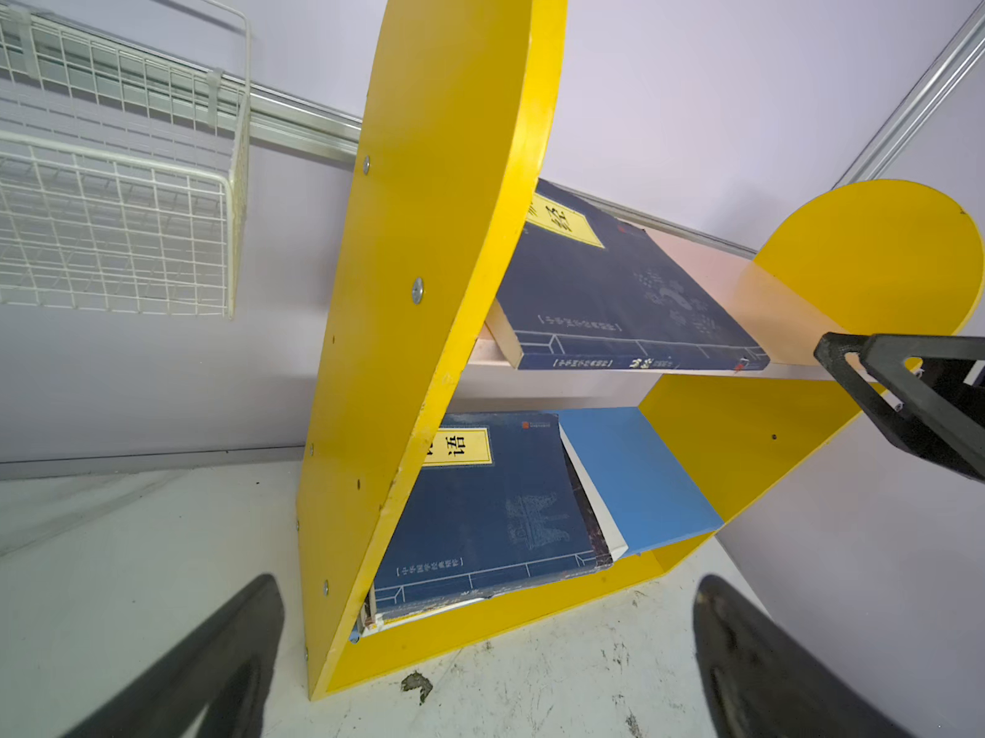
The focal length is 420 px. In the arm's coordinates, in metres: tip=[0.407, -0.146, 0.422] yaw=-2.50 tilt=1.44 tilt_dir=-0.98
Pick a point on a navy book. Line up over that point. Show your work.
Navy book: at (599, 303)
Going straight down, the gripper lands: below the picture
Offset right in the picture ≈ 0.049 m
Offset up in the picture ≈ 0.131 m
Picture right, in the arm's axes = (cos(yaw), sin(yaw)) = (cos(-2.50), sin(-2.50)) = (-0.801, -0.598)
Picture up, in the arm's axes = (-sin(yaw), cos(yaw)) = (0.598, -0.801)
Move = offset right × picture right + offset up × picture up = 0.049 × (-0.801, -0.598) + 0.131 × (0.598, -0.801) = (0.039, -0.134) m
Goal = tip + move = (0.407, -0.146) + (0.039, -0.134) = (0.446, -0.280) m
Length of the move = √(0.039² + (-0.134)²) = 0.140 m
Lined up before the move (within 0.02 m)? 0.140 ≥ 0.02, so no
